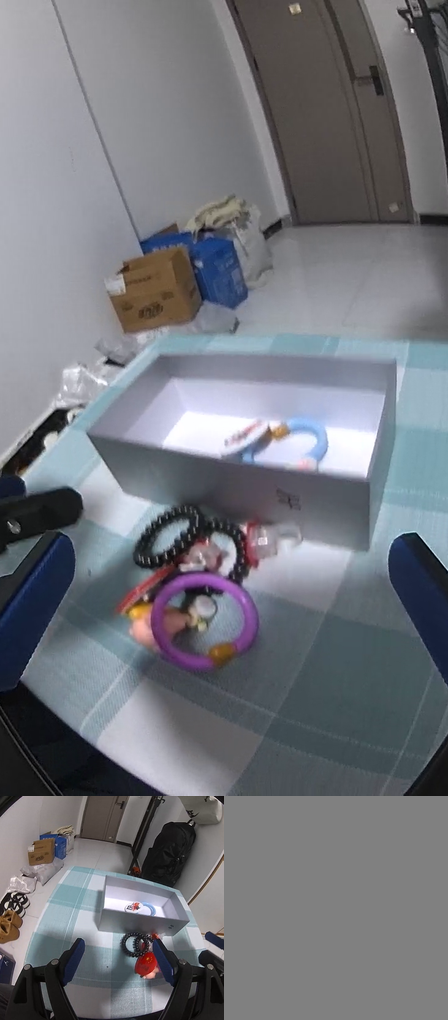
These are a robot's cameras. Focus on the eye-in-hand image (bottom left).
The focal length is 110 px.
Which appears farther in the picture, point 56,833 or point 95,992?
point 56,833

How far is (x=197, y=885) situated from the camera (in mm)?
363

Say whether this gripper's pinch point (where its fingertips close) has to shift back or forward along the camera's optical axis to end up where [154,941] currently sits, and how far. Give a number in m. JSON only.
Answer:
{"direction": "back", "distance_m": 0.026}

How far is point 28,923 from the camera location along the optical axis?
56.8 centimetres

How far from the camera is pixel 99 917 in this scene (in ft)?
0.709

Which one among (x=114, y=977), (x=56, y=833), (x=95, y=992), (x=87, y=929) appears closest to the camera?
(x=95, y=992)

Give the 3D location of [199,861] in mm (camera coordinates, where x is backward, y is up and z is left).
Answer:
(-337, 230, -408)

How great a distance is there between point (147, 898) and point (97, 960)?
7.48 inches

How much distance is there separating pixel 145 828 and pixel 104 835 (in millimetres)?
1618

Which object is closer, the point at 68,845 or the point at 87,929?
the point at 87,929

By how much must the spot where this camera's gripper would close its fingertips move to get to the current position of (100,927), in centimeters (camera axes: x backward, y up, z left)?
(-5.7, 0.7, 2.8)

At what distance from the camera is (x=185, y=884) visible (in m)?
0.449

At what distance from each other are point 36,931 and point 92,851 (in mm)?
1652

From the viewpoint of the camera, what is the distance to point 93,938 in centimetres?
18.2

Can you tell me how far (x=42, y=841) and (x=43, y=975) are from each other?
3.821 feet

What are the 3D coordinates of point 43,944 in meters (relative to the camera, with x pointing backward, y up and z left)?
(-0.148, -0.061, 0.119)

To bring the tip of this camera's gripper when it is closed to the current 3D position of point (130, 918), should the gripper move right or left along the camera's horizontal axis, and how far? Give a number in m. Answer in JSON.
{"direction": "right", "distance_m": 0.022}

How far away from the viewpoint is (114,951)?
17.2 cm

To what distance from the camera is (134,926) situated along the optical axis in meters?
0.183

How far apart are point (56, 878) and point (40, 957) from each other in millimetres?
960

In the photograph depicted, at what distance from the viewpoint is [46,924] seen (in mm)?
174

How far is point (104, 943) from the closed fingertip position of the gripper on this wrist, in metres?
0.059

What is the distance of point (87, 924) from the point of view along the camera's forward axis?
19.9 centimetres

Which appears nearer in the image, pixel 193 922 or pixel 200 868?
pixel 193 922

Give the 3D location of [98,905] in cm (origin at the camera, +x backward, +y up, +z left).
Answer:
(-23.6, 0.4, 3.0)

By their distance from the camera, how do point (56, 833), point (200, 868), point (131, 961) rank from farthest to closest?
point (56, 833)
point (200, 868)
point (131, 961)

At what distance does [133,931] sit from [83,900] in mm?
130
